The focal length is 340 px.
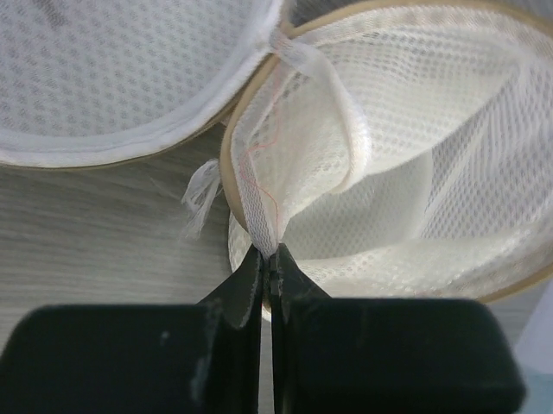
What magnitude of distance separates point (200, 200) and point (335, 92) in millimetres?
85

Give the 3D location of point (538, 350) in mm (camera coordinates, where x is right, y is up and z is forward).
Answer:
(459, -249, 589)

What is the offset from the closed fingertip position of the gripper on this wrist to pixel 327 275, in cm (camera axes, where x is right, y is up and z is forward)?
(3.2, -1.9, 4.0)

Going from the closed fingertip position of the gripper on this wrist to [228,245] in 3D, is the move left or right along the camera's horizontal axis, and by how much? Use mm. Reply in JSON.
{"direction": "left", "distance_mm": 23}

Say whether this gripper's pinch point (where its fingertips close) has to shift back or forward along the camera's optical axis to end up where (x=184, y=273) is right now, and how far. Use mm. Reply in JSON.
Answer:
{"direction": "forward", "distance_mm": 28}

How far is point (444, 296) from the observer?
0.176m

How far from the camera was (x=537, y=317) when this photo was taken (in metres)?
0.537

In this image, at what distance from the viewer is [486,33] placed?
6.26 inches

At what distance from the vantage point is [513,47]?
0.163 metres

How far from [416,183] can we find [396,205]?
20 mm

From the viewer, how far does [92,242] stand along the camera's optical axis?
14.8cm

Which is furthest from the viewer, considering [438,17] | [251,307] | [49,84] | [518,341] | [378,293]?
[518,341]

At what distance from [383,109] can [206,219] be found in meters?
0.105

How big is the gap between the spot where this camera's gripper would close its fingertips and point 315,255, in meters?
0.066

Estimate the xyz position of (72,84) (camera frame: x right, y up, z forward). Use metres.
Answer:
(-0.077, 0.047, 0.125)

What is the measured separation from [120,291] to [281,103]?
12.0 centimetres

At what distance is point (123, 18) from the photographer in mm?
127

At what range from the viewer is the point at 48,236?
0.138m

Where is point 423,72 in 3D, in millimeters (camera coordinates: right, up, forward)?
(75, 70, 172)

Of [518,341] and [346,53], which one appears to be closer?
[346,53]

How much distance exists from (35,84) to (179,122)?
5.3 cm

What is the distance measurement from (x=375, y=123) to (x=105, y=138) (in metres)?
0.123

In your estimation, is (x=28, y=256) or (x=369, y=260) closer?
(x=28, y=256)

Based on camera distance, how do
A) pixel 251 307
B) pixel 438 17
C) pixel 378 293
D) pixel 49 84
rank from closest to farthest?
pixel 251 307, pixel 49 84, pixel 438 17, pixel 378 293

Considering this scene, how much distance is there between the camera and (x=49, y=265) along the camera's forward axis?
14.2 centimetres

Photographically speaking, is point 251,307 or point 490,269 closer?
point 251,307

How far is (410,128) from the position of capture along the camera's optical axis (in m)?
0.173
